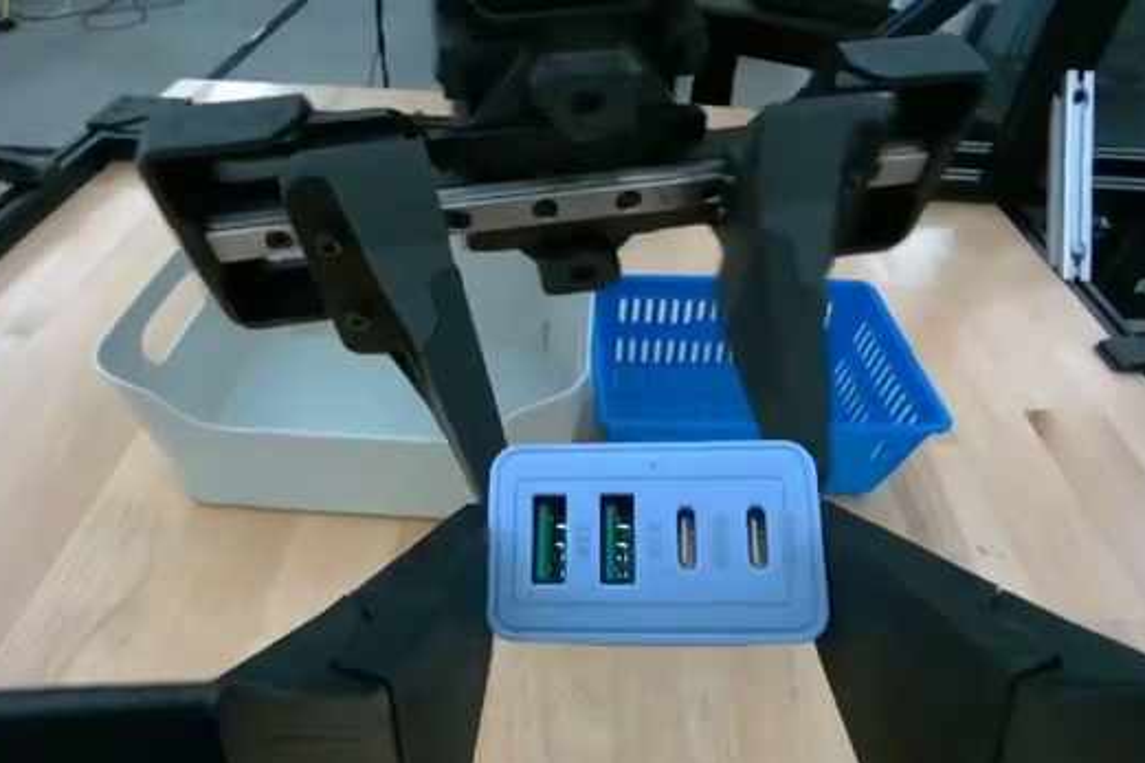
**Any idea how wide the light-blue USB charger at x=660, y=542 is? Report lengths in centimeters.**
2.6

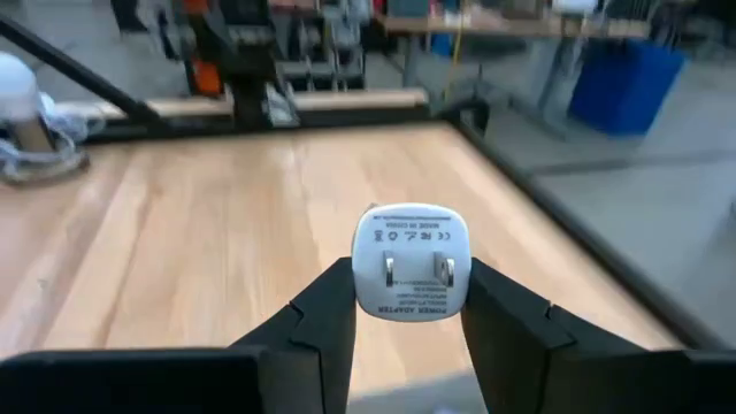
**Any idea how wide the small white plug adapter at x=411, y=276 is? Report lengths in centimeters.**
3.0

